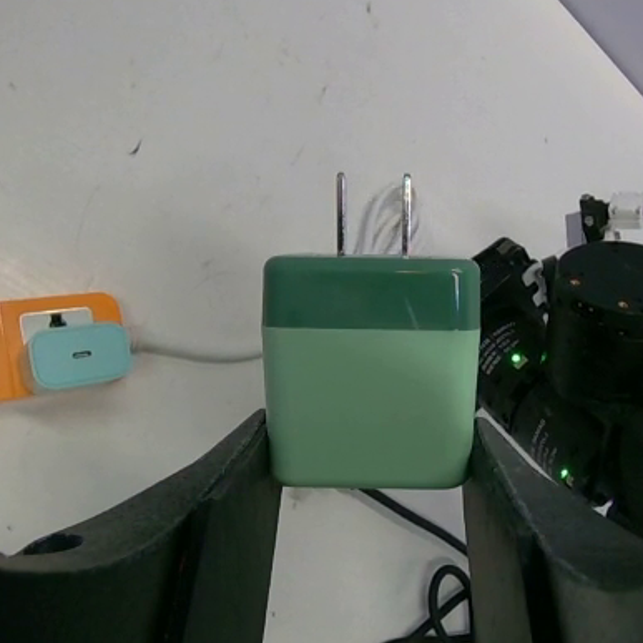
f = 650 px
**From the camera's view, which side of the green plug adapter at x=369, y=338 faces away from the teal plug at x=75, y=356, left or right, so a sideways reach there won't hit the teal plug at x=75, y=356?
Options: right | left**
right

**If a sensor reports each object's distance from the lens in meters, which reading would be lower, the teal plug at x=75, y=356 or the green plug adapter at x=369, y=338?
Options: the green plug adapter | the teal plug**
the green plug adapter

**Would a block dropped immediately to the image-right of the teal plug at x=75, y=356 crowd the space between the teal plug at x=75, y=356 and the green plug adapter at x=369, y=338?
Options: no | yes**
yes

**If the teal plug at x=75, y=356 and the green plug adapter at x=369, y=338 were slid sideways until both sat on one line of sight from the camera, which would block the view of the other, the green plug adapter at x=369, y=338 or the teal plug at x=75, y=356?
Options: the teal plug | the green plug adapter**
the green plug adapter

